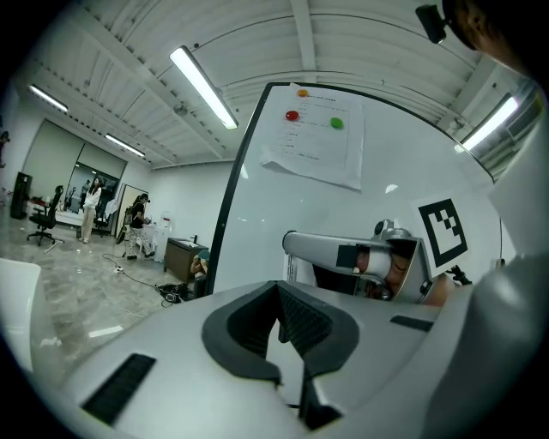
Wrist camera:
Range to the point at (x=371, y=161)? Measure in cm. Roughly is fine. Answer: 22 cm
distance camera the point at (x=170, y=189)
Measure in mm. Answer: 3285 mm
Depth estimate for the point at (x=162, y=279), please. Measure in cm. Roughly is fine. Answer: 190 cm
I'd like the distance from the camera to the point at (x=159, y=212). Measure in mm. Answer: 3256 mm
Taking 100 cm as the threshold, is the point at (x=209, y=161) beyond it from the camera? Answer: yep
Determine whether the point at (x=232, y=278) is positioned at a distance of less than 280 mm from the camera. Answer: yep
